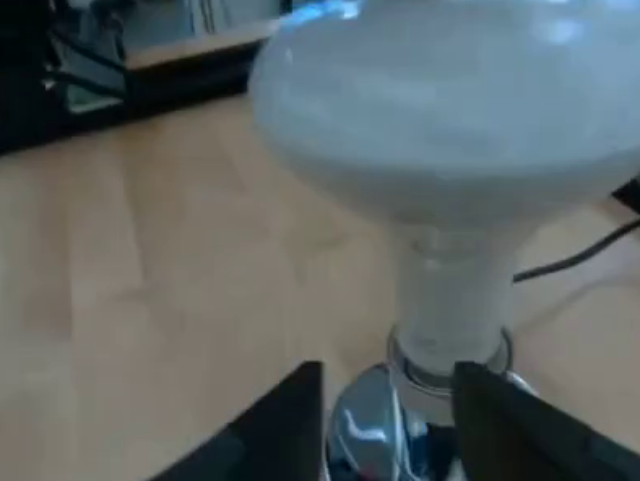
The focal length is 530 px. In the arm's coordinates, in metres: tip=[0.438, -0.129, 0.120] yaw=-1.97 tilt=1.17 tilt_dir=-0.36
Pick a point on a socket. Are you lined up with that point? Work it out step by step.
Socket: pixel (372, 465)
Where the gripper would land, going straight down: below the image
Offset right in the image ≈ -0.006 m
Offset up in the image ≈ 0.035 m
Image right, in the arm's axes = (cos(yaw), sin(yaw)) = (cos(-1.97), sin(-1.97)) = (-0.389, -0.921)
Image up, in the arm's axes = (-sin(yaw), cos(yaw)) = (0.921, -0.389)
Move = offset right * image right + offset up * image up = -0.006 * (-0.389, -0.921) + 0.035 * (0.921, -0.389) = (0.035, -0.008) m
New position = tip + move = (0.438, -0.129) + (0.035, -0.008) = (0.473, -0.137) m
Distance to move = sqrt(0.035^2 + (-0.008)^2) = 0.036 m
Lined up (within 0.02 m)? 0.036 >= 0.02, so no
